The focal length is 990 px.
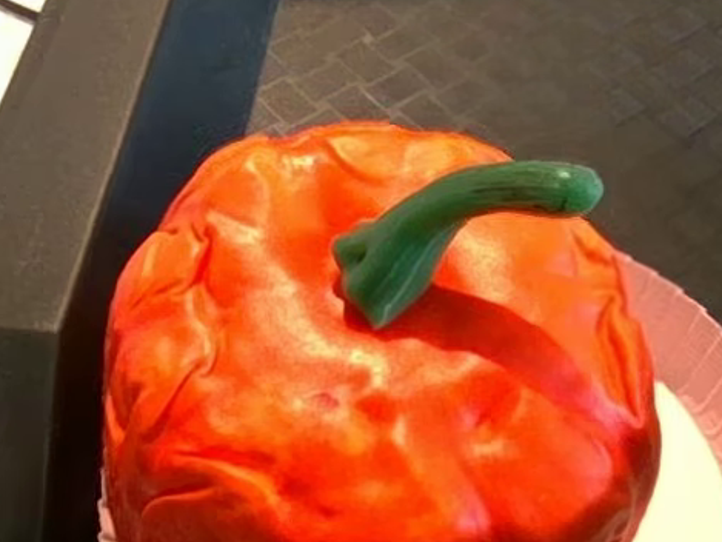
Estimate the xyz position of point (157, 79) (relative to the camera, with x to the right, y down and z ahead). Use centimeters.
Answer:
(-3.9, -3.6, 18.9)

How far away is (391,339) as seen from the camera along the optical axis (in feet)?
0.391

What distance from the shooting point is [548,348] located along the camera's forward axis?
0.121 metres

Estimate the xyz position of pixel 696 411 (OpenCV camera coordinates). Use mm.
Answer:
(56, 24, 170)

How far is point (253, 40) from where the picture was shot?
230 millimetres

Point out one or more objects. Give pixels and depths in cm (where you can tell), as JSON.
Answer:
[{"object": "fruit", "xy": [377, 422]}, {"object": "black tray", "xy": [120, 60], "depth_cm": 18.7}]

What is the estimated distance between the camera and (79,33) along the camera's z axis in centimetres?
19.2

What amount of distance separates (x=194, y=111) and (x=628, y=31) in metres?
0.104

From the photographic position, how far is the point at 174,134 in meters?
0.193

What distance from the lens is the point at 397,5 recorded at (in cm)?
24.2

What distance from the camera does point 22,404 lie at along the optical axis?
0.149 m

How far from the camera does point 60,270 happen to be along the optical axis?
159 millimetres
